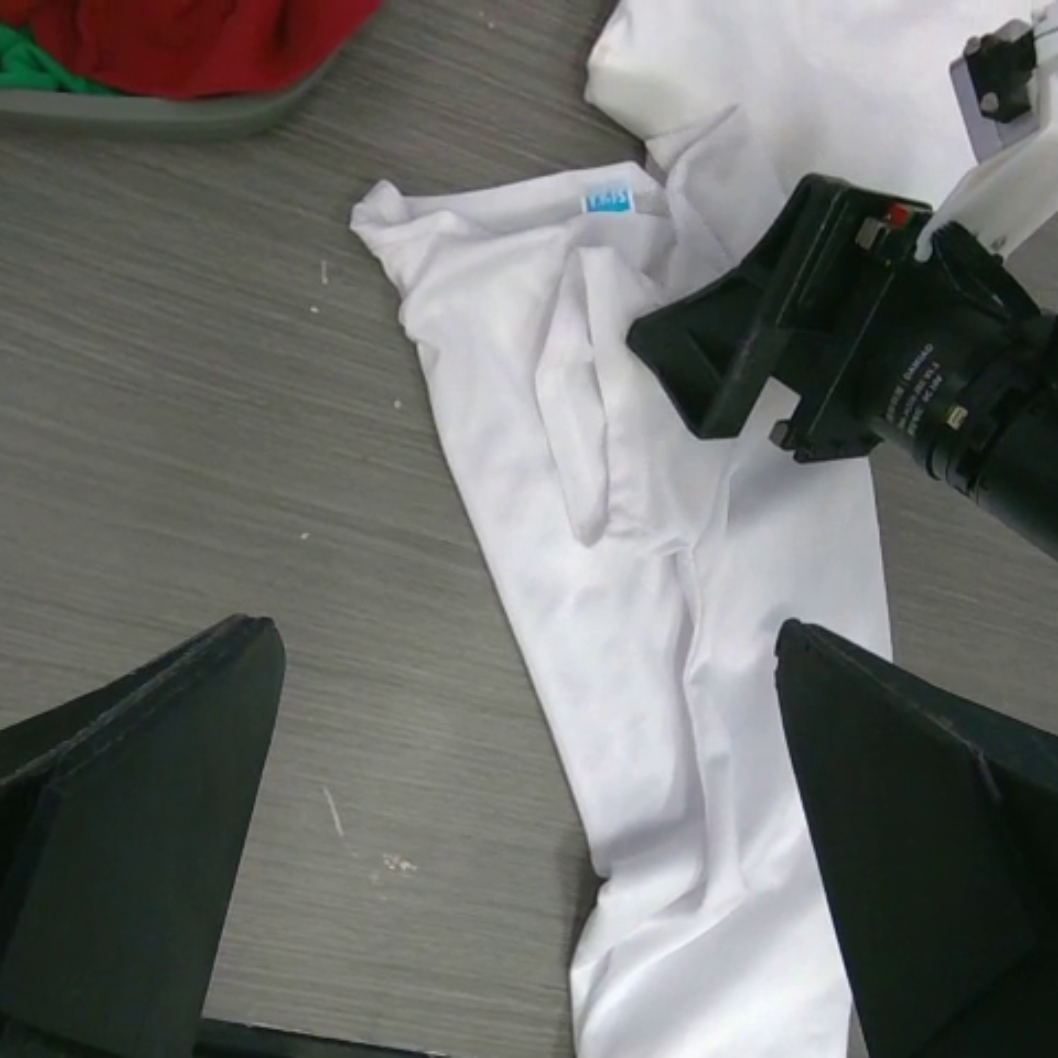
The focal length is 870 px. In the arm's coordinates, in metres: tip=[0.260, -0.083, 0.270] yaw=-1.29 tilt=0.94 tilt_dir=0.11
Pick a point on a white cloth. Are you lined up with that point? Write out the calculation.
White cloth: pixel (655, 552)
Where the gripper would land if it went straight down: (401, 593)
Offset right in the picture: about 0.122 m
Offset up in the picture: about 0.020 m
Picture right, in the arm's axes = (cos(yaw), sin(yaw)) = (cos(-1.29), sin(-1.29)) = (0.277, -0.961)
Picture up, in the arm's axes = (-sin(yaw), cos(yaw)) = (0.961, 0.277)
Move = offset right * picture right + offset up * picture up = 0.122 * (0.277, -0.961) + 0.020 * (0.961, 0.277) = (0.053, -0.112) m
New position = tip + move = (0.260, -0.083) + (0.053, -0.112) = (0.313, -0.195) m
Length of the move = sqrt(0.053^2 + (-0.112)^2) = 0.124 m
Lined up (within 0.02 m)? 0.124 >= 0.02, so no
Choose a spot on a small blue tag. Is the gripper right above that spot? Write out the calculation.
Small blue tag: pixel (605, 199)
Where the gripper would land if it went straight down: (401, 593)
Offset right in the picture: about 0.089 m
Offset up in the picture: about 0.183 m
Picture right, in the arm's axes = (cos(yaw), sin(yaw)) = (cos(-1.29), sin(-1.29)) = (0.277, -0.961)
Picture up, in the arm's axes = (-sin(yaw), cos(yaw)) = (0.961, 0.277)
Move = offset right * picture right + offset up * picture up = 0.089 * (0.277, -0.961) + 0.183 * (0.961, 0.277) = (0.201, -0.035) m
New position = tip + move = (0.260, -0.083) + (0.201, -0.035) = (0.461, -0.118) m
Length of the move = sqrt(0.201^2 + (-0.035)^2) = 0.204 m
Lined up (within 0.02 m)? 0.204 >= 0.02, so no
